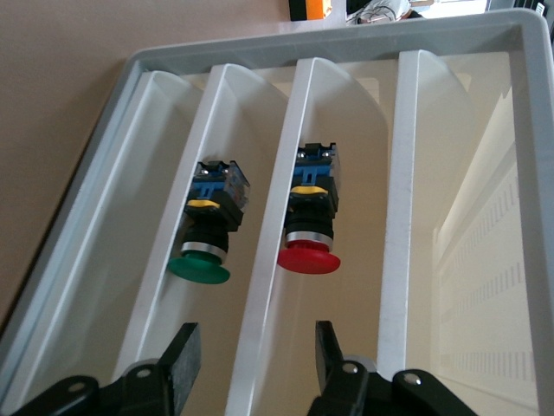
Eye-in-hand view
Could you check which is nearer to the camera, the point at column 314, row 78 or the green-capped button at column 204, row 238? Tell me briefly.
That's the green-capped button at column 204, row 238.
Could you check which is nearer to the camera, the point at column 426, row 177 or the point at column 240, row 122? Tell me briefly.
That's the point at column 240, row 122.
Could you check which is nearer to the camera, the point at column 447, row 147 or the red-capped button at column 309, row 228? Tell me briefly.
That's the red-capped button at column 309, row 228.
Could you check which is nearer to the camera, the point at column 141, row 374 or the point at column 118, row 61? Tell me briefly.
That's the point at column 141, row 374.
